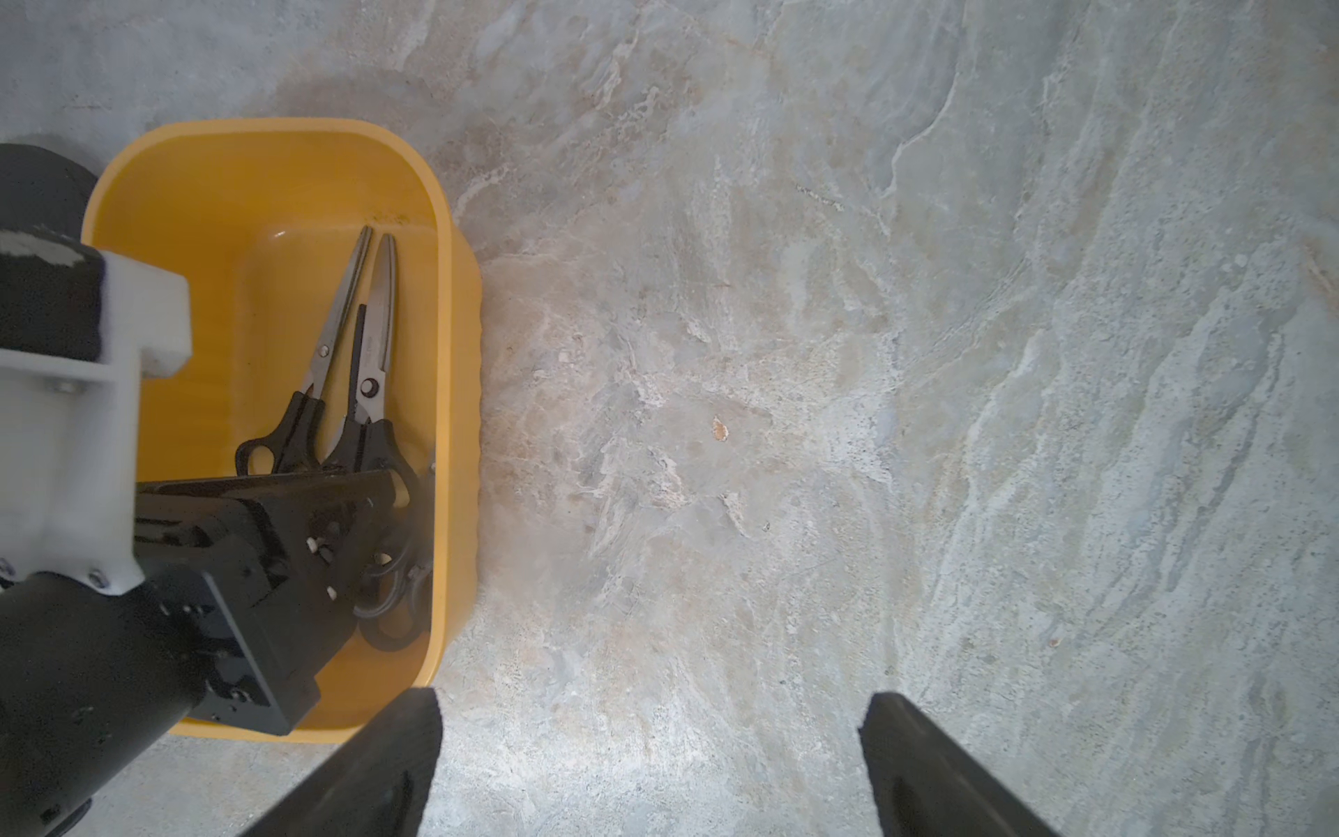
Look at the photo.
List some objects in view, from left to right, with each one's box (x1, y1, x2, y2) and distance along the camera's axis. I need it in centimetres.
1. yellow plastic bin: [82, 119, 481, 743]; 25.7 cm
2. black-handled scissors: [234, 226, 372, 476]; 26.1 cm
3. black-handled scissors: [321, 234, 431, 620]; 25.1 cm

